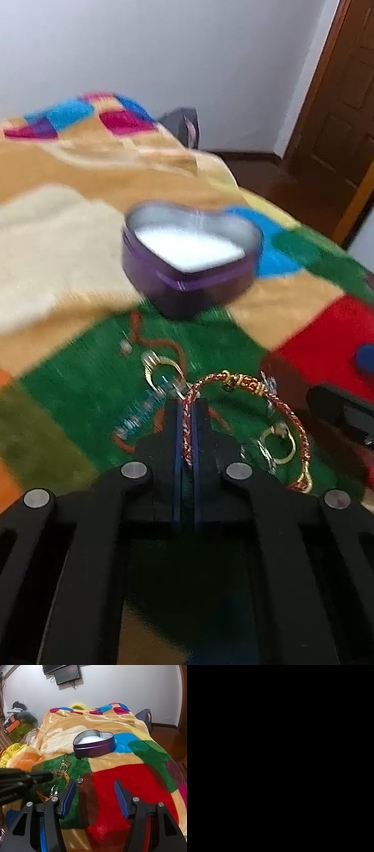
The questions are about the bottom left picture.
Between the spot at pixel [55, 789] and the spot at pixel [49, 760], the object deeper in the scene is the spot at pixel [49, 760].
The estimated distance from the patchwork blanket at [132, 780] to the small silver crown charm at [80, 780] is 9.2 cm.
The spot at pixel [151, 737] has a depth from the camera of 115.9 cm.
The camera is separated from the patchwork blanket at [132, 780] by 13.3 cm.
